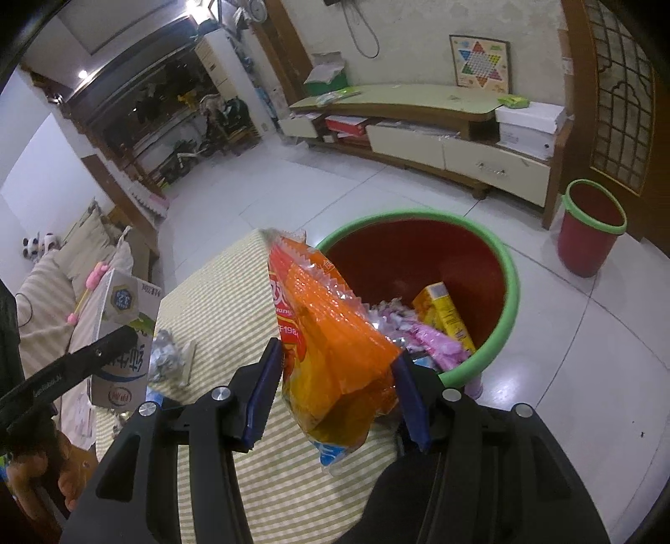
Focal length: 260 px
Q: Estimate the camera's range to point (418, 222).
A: 33.6cm.
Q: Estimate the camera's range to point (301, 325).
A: 10.5cm.
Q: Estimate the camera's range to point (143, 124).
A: 274.3cm.
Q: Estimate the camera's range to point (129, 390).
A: 13.7cm.
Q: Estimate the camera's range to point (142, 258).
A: 138.2cm.
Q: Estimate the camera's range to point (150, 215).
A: 222.7cm.
